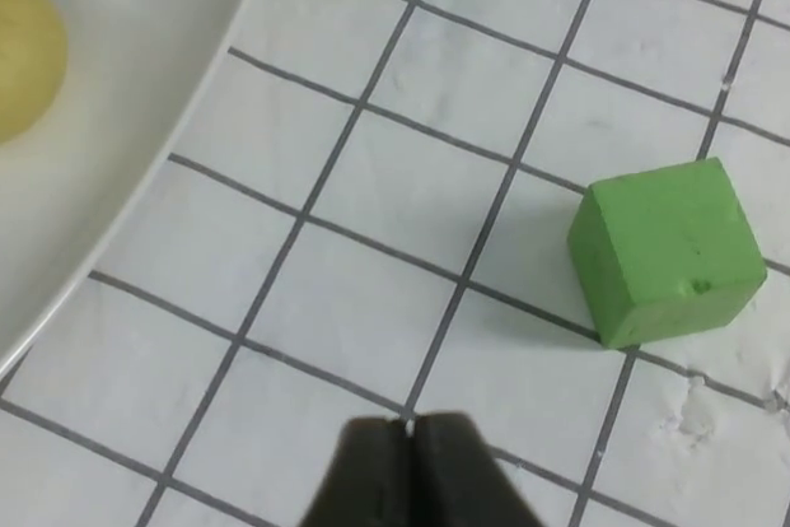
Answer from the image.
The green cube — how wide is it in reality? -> About 4.6 cm.
